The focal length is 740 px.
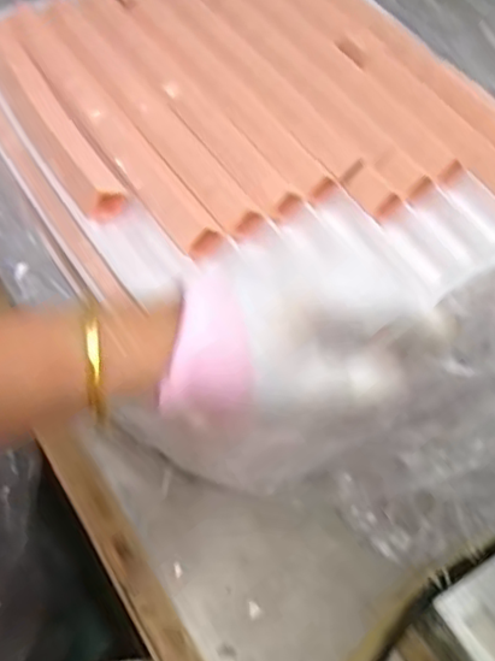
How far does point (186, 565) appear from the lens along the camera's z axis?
0.44 metres

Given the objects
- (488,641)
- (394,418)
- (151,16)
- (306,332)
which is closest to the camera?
(306,332)

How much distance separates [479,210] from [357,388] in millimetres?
203

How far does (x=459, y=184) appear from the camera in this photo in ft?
1.60

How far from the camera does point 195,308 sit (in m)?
0.32

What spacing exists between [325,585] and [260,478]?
7.3 centimetres

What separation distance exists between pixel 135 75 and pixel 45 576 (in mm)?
566

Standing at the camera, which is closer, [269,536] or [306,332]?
[306,332]

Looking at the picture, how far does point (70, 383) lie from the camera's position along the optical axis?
1.078ft

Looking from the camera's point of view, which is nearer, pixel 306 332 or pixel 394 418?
pixel 306 332

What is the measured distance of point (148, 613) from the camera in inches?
15.89

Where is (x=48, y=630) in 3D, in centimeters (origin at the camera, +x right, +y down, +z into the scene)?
(-21.6, 32.6, 82.3)

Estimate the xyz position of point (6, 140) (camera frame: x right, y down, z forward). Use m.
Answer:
(-0.178, -0.141, 0.549)

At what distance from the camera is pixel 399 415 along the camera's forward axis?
429 mm

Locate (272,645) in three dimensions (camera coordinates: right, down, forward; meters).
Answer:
(0.014, 0.177, 0.419)

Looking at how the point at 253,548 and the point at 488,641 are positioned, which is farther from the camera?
the point at 253,548

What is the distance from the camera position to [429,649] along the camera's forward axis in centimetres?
41.8

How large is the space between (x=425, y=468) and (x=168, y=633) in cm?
17.2

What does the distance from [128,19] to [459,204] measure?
0.29m

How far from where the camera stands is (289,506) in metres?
0.46

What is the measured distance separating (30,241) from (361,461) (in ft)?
0.87

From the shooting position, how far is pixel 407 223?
18.65 inches

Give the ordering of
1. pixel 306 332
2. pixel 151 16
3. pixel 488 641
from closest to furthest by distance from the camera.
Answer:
1. pixel 306 332
2. pixel 488 641
3. pixel 151 16
